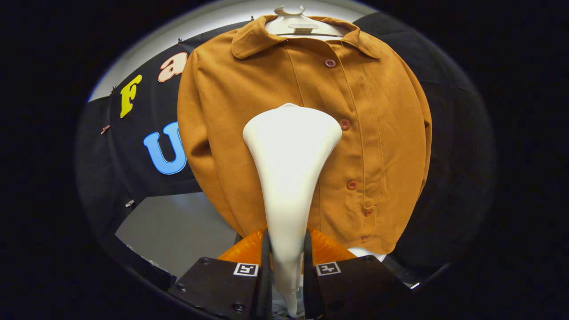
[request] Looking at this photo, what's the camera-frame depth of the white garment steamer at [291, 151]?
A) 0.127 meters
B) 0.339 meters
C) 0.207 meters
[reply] A) 0.127 meters
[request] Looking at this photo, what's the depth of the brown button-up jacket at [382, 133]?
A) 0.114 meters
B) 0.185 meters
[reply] B) 0.185 meters
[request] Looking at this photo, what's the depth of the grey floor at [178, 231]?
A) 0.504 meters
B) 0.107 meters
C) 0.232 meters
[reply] C) 0.232 meters
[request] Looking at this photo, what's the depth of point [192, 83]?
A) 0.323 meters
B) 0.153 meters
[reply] B) 0.153 meters
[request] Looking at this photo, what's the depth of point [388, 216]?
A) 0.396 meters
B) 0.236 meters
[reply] B) 0.236 meters
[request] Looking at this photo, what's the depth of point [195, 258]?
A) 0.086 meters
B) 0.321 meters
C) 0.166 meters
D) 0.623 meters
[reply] C) 0.166 meters
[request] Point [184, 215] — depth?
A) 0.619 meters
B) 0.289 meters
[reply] B) 0.289 meters
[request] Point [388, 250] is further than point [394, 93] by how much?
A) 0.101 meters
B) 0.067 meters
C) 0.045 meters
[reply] A) 0.101 meters
